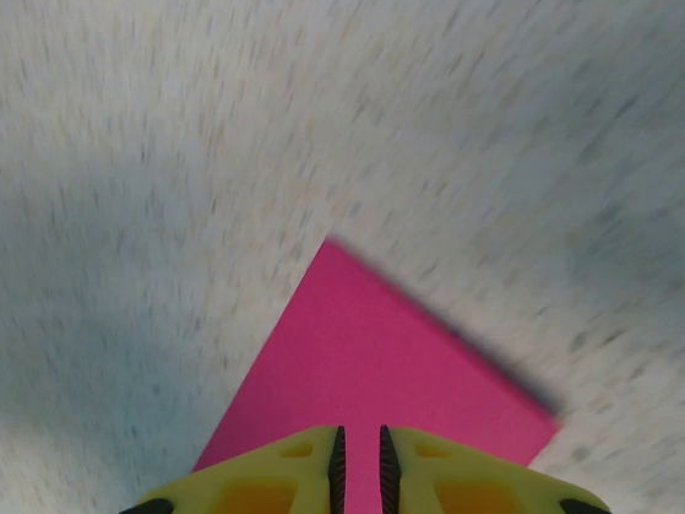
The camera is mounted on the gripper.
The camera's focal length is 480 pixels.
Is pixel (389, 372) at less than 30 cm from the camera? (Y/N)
Y
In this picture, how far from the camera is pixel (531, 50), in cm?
13.8 cm
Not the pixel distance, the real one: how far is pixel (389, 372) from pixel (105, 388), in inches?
6.0 in
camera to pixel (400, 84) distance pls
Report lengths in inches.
6.2 in
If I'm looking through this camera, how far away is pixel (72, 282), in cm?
24.4 cm
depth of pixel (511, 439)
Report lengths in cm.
14.0 cm
